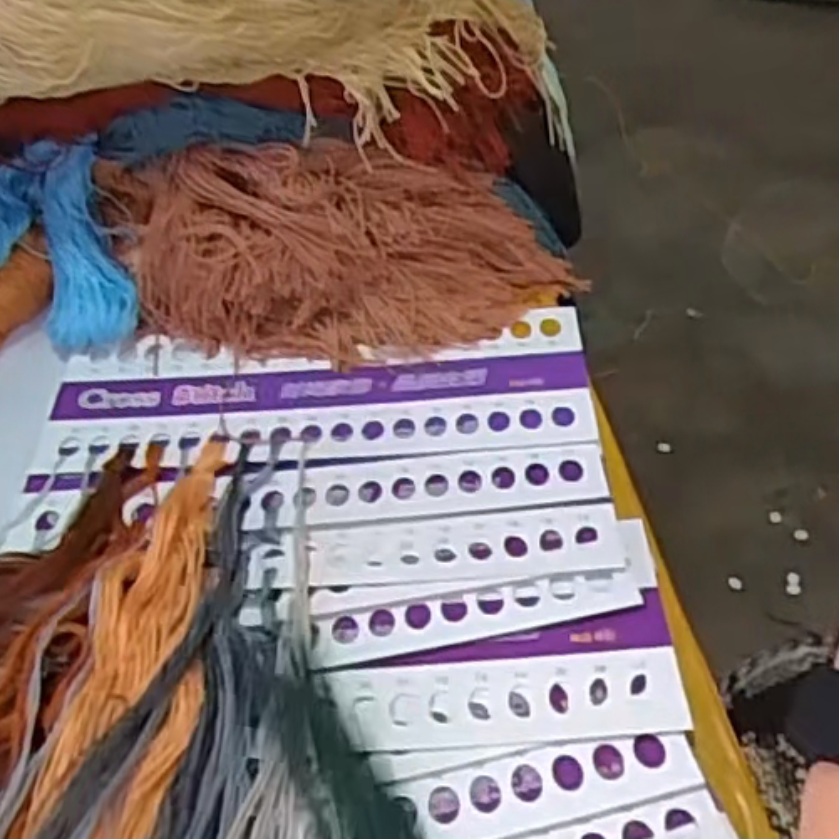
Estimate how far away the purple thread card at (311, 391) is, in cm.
43.6
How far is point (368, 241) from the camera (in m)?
0.423
